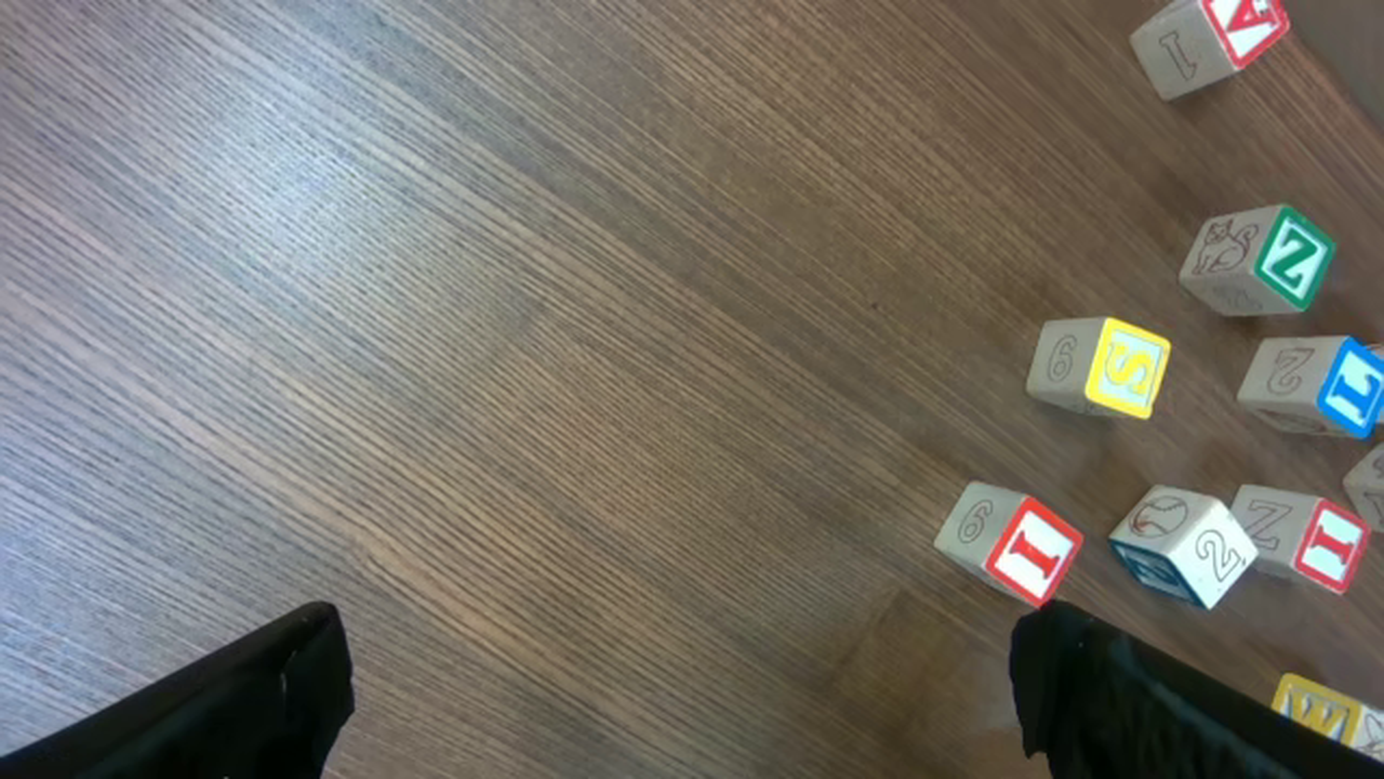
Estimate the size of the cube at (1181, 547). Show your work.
Physical size ≈ 4.2 cm
Endpoints: (1147, 586), (1221, 504)
Apparent size = √((1221 - 1147)² + (586 - 504)²) = 110 px
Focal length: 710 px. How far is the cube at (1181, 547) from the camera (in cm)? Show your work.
Depth = focal length · physical size / apparent size = 710 · 4.2 / 110 = 27.1 cm
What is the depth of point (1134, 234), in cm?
27.9
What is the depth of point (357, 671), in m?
0.219
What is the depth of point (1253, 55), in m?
0.252
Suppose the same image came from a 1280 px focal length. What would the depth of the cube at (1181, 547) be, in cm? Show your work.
Depth = focal length · physical size / apparent size = 1280 · 4.2 / 110 = 48.9 cm
